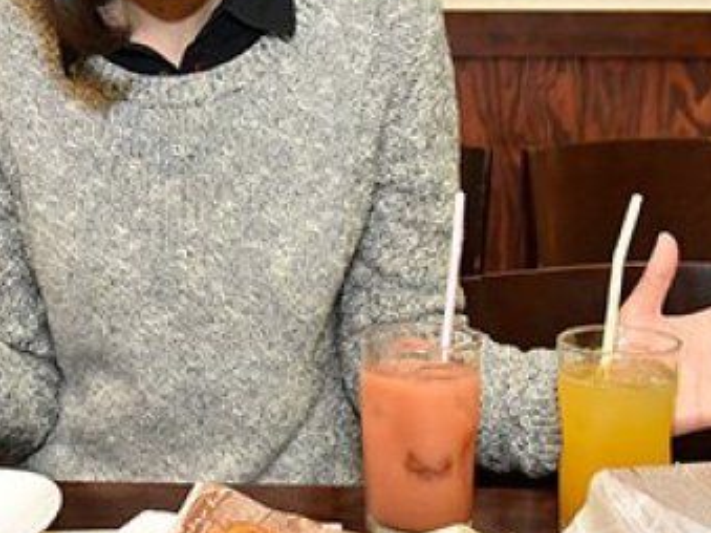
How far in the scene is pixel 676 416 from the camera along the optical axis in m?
1.51

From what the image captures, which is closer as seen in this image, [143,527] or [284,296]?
[143,527]

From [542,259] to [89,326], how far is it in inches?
40.8

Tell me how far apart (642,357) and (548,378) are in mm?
185

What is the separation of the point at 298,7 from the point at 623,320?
0.47 metres

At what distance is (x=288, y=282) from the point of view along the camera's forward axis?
1.69 m

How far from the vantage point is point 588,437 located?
137 centimetres

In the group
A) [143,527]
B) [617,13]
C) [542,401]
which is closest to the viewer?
[143,527]

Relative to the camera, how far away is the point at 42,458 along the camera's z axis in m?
1.75

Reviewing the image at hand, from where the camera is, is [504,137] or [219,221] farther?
[504,137]

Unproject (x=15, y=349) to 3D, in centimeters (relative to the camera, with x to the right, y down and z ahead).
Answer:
(-37, 9, 174)

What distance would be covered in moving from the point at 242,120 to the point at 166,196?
0.11 metres

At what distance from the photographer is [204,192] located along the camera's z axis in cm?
168

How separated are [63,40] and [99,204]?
0.17 meters

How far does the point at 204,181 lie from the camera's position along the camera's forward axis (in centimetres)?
168

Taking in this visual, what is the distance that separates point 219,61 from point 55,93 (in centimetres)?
18

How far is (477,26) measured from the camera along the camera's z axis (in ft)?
9.29

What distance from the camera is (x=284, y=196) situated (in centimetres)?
169

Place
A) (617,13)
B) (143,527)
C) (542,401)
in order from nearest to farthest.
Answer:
(143,527) → (542,401) → (617,13)

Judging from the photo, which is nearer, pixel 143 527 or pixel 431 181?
pixel 143 527

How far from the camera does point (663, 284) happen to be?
158cm

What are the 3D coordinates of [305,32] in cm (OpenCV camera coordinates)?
(-5, -25, 172)

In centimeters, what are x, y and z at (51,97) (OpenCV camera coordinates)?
(-32, -18, 169)
